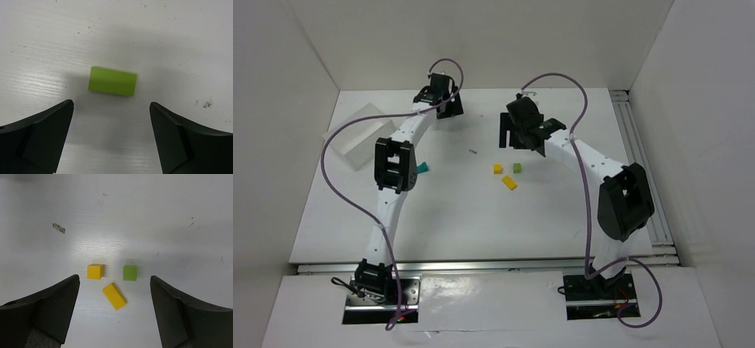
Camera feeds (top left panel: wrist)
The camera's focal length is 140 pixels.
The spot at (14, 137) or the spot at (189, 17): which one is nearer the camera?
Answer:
spot at (14, 137)
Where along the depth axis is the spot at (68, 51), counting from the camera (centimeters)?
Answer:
15.4
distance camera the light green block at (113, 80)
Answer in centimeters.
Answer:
15.4
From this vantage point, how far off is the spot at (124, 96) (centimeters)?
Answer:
16.8
